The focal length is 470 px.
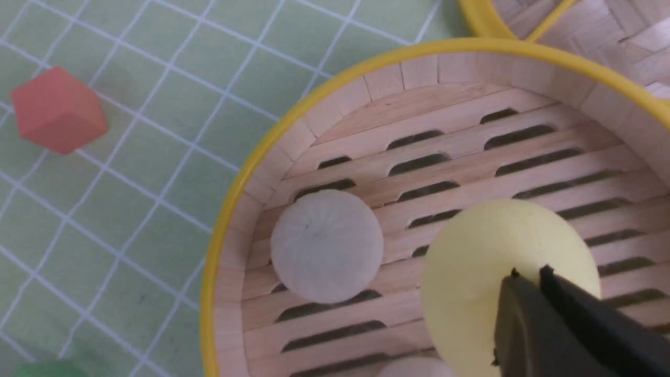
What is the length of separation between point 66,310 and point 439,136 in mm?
247

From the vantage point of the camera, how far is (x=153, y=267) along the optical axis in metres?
0.29

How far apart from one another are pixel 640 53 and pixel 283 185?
0.651ft

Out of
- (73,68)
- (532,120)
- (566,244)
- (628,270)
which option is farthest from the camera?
(73,68)

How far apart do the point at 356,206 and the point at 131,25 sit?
23.8 centimetres

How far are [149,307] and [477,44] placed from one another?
0.23 m

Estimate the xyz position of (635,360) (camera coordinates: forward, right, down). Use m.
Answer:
(0.075, 0.046, 0.026)

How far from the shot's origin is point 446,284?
133mm

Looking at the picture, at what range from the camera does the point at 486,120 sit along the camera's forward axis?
249 millimetres

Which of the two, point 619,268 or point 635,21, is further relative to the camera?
point 635,21

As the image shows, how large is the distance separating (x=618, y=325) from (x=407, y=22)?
0.25m

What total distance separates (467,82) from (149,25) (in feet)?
0.75

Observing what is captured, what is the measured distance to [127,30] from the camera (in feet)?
1.12

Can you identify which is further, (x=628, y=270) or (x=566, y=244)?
(x=628, y=270)

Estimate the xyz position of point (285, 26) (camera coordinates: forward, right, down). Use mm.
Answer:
(315, -39, -113)

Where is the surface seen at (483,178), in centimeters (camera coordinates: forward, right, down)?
(23.8, 6.9, -0.9)

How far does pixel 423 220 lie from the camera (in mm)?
241

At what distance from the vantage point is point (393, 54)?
22.4cm

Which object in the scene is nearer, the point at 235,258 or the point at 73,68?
the point at 235,258

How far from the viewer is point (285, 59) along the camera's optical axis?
0.31 meters

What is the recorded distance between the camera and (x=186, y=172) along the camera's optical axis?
302mm

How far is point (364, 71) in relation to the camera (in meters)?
0.22

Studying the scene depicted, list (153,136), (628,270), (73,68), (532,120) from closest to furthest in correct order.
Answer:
(628,270) < (532,120) < (153,136) < (73,68)
